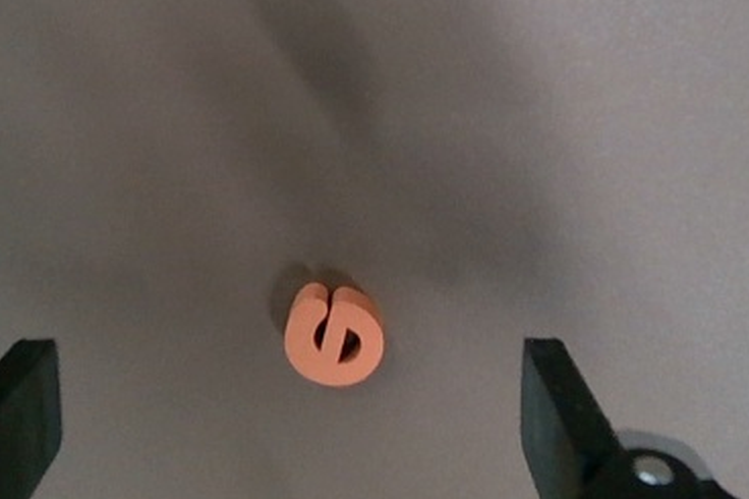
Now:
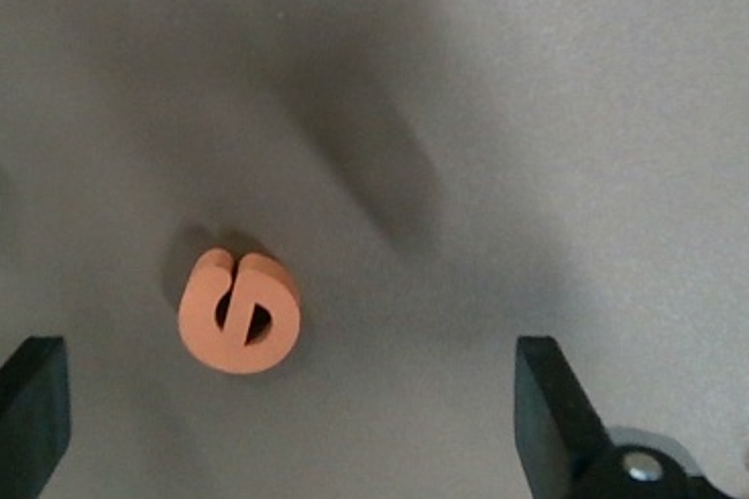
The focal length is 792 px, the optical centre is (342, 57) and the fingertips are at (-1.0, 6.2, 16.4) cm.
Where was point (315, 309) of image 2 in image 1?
[396, 332]
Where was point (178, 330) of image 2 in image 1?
[284, 350]
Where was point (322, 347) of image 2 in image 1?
[402, 363]
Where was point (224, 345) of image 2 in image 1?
[322, 362]
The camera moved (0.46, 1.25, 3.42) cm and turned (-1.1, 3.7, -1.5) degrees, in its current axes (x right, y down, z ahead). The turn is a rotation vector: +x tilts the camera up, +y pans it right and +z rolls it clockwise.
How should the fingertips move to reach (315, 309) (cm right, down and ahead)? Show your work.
Match in image 1: (396, 332)
Lens distortion: small
Corrected for the turn = (396, 332) rotated by (1.1, -3.7, 1.5) degrees = (338, 315)
Disparity in x = 338 - 315 = 23 px
Pixels from centre = 338 - 342 = -4 px
Depth = (focal length * move right - pixels from centre * move ahead) / disparity = (792 * 0.46 - (-4) * 3.42) / 23 = (364.32 - (-13.68)) / 23 = 378 / 23 = 16.4 cm
Right of the camera = (x - centre x) * depth / focal length = (315 - 342) * 16.4 / 792 = -0.6 cm
Down from the camera = (y - centre y) * depth / focal length = (309 - 57) * 16.4 / 792 = 5.2 cm
Offset = (right, down, depth) - fingertips = (-0.6, 5.2, 16.4) - (-1.0, 6.2, 16.4) = (0.4, -1.0, 0.0) cm
Would closing now pinch that exact spot? yes
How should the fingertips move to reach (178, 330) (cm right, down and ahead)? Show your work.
Match in image 1: (284, 350)
Lens distortion: small
Corrected for the turn = (284, 350) rotated by (1.1, -3.7, 1.5) degrees = (225, 333)
Disparity in x = 225 - 178 = 47 px
Pixels from centre = 225 - 342 = -117 px
Depth = (focal length * move right - pixels from centre * move ahead) / disparity = (792 * 0.46 - (-117) * 3.42) / 47 = (364.32 - (-400.14)) / 47 = 764.46 / 47 = 16.3 cm
Right of the camera = (x - centre x) * depth / focal length = (178 - 342) * 16.3 / 792 = -3.4 cm
Down from the camera = (y - centre y) * depth / focal length = (330 - 57) * 16.3 / 792 = 5.6 cm
Offset = (right, down, depth) - fingertips = (-3.4, 5.6, 16.3) - (-1.0, 6.2, 16.4) = (-2.4, -0.6, -0.1) cm
Would closing now pinch that exact spot? maybe
